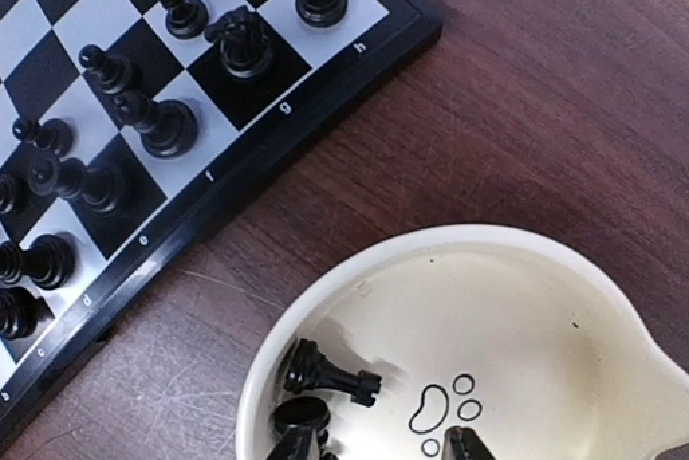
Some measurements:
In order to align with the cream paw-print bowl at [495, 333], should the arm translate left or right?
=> right
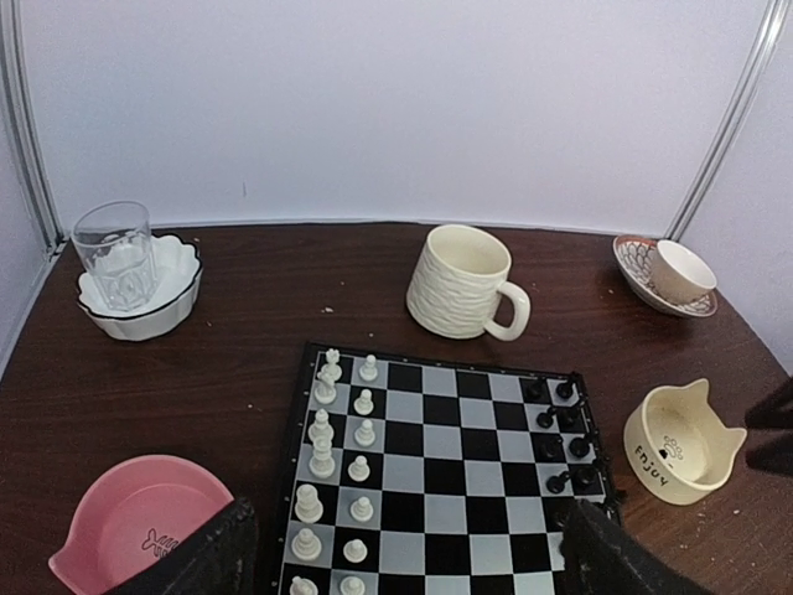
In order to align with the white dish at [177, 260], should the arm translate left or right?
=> left
